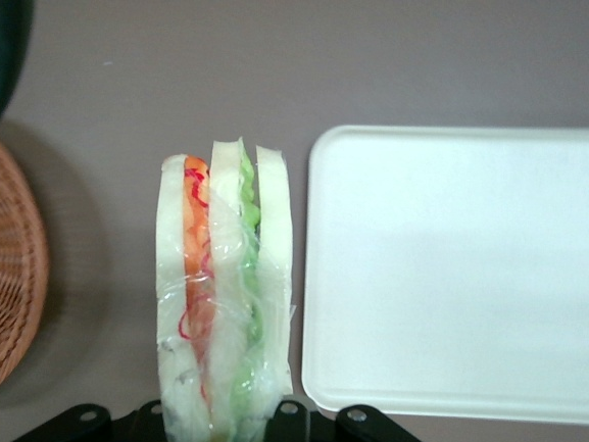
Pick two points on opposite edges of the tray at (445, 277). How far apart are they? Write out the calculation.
Real size: about 27.0 cm
Edges: (445, 416), (449, 128)
Apparent size = sqrt((449 - 445)^2 + (416 - 128)^2) = 288 px
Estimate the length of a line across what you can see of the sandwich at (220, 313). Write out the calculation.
Real size: about 4.2 cm
Edges: (157, 315), (292, 312)
Apparent size = sqrt((292 - 157)^2 + (315 - 312)^2) = 135 px
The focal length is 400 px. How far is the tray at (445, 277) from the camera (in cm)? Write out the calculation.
Distance from the camera = focal length * real size / apparent size = 400 * 27.0 / 288 = 37.5 cm
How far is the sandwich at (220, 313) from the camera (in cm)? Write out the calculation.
Distance from the camera = focal length * real size / apparent size = 400 * 4.2 / 135 = 12.4 cm
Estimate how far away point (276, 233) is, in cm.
13.4
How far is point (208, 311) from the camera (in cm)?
11.6
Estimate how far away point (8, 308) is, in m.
0.376
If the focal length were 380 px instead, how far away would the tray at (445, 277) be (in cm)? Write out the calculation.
Distance from the camera = focal length * real size / apparent size = 380 * 27.0 / 288 = 35.6 cm
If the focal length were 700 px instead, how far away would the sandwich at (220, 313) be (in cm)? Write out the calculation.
Distance from the camera = focal length * real size / apparent size = 700 * 4.2 / 135 = 21.8 cm
